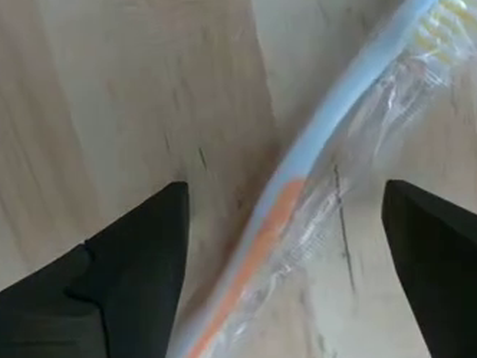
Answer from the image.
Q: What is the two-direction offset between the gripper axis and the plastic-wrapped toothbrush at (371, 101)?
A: Slide 0.6in to the right and 1.0in up.
